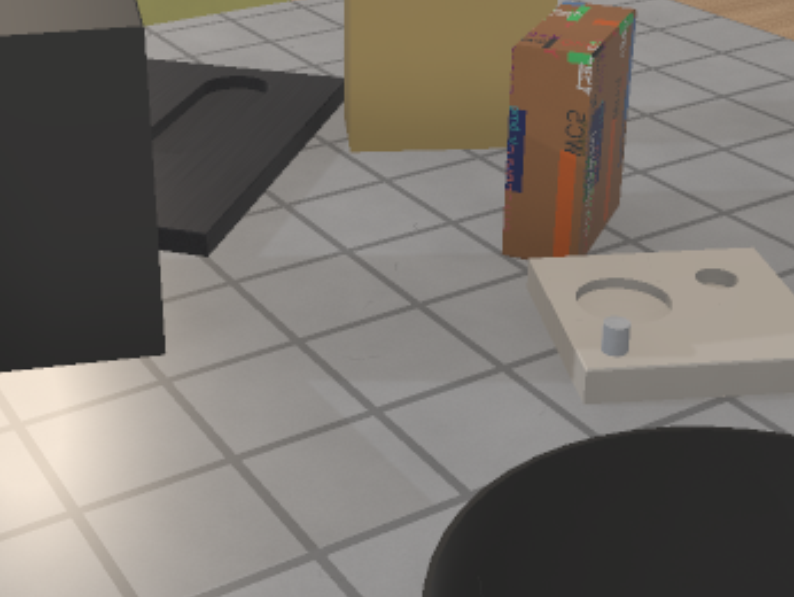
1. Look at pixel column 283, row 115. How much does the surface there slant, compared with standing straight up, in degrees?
90
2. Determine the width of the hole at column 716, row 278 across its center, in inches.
0.5
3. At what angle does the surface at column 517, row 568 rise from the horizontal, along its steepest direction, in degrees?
66
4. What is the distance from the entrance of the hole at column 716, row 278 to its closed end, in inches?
0.2
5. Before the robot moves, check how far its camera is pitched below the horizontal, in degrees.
29
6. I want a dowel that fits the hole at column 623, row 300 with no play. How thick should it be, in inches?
1.0
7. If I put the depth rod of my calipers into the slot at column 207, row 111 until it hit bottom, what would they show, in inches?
0.2
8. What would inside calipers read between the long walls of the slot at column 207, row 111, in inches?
1.1
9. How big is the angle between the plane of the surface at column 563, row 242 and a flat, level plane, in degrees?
90
